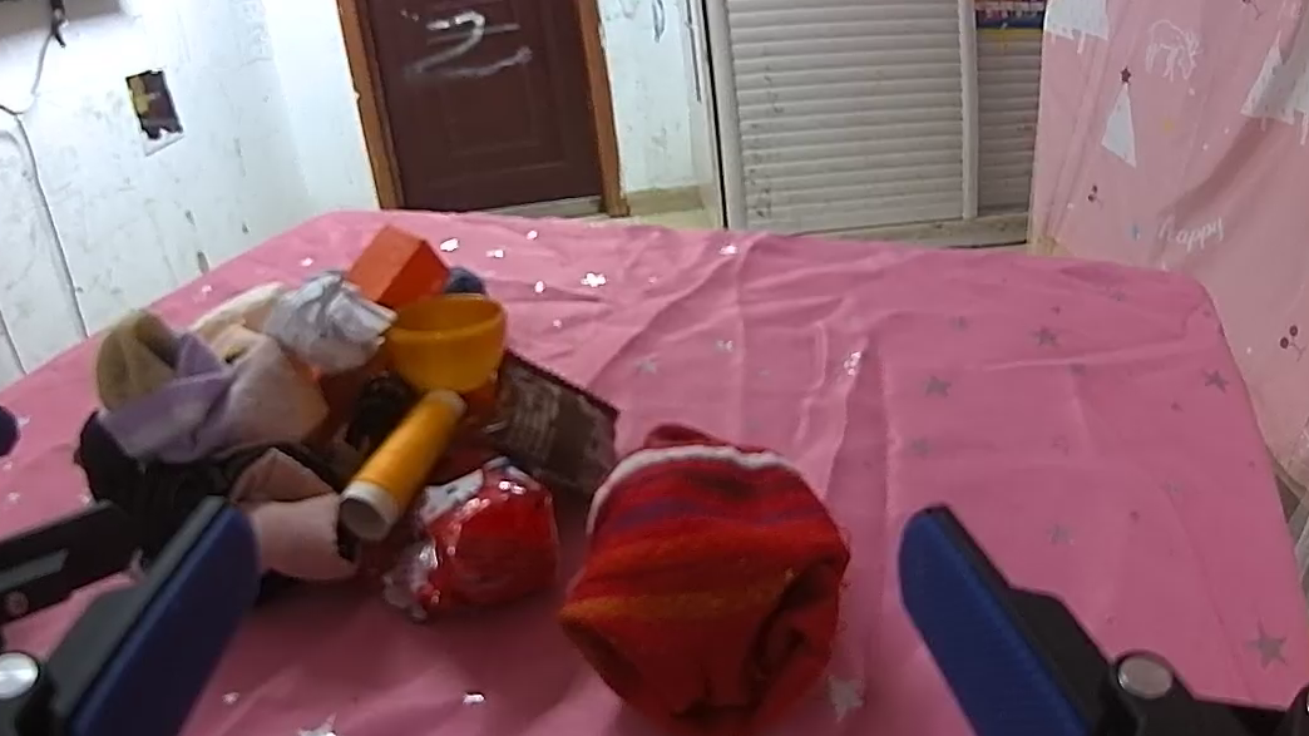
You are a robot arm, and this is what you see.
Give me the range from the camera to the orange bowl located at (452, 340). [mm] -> 239 millimeters
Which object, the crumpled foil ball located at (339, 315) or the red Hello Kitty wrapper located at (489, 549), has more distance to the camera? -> the crumpled foil ball
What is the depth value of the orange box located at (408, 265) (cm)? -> 26.9 centimeters
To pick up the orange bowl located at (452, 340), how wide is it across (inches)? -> 1.5 inches
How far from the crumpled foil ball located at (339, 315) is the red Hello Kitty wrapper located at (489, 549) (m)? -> 0.096 meters
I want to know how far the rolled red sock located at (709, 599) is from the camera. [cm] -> 14.7 centimeters
